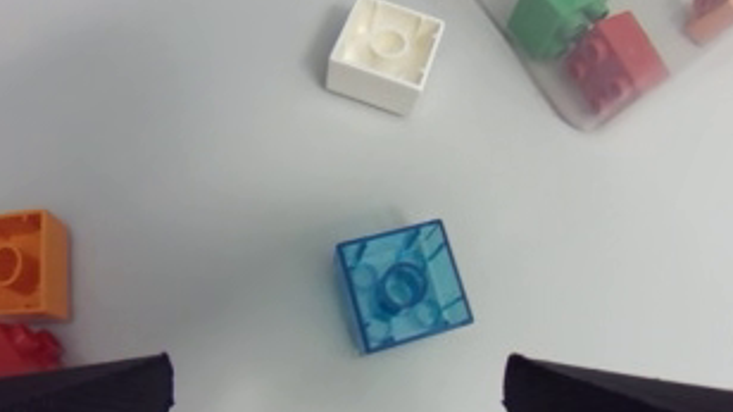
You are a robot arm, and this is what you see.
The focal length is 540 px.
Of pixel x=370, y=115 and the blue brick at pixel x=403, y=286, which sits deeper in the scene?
Pixel x=370, y=115 is deeper.
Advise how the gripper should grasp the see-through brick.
Line the jaws up with two opposite side walls and close them gently.
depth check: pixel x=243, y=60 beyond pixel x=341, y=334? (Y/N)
Y
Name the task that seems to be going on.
picking up toy bricks
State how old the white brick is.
I can't tell the white brick's age from a photo.
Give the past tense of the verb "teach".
taught
